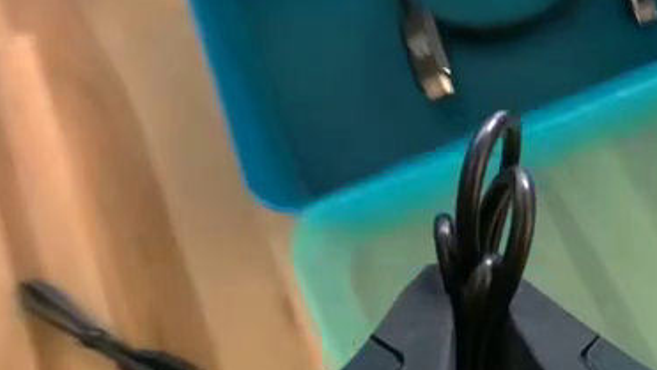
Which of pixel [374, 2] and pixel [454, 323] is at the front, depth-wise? Pixel [454, 323].
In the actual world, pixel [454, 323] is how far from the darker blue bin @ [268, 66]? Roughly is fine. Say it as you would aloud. Twenty-six centimetres.
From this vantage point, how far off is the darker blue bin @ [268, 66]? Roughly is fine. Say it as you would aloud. Thirty-two centimetres.
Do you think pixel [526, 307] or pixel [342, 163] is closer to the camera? Pixel [526, 307].
